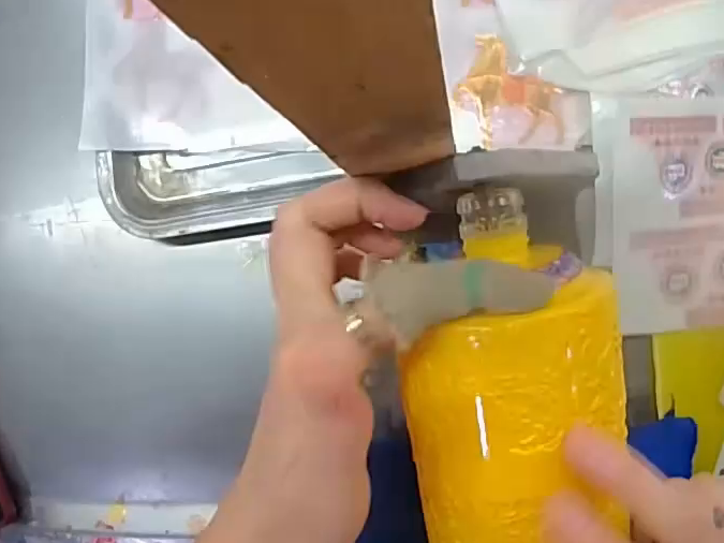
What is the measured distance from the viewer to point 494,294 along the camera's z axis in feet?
0.70

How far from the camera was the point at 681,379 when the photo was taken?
0.33 metres

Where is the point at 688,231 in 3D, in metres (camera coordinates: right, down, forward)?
(0.176, -0.020, 0.326)

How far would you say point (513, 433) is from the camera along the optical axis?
0.22 metres

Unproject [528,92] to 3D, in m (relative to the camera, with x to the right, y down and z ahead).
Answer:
(0.091, -0.098, 0.346)

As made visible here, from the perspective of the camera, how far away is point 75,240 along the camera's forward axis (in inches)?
15.59

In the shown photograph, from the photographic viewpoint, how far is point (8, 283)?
408 millimetres

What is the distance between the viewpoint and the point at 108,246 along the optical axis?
39.5cm

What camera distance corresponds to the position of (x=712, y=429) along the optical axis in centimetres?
32.3

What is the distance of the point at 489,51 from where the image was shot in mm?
349

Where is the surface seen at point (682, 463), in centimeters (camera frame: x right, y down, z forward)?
(16.6, 10.4, 30.9)

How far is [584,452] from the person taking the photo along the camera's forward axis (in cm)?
20.5
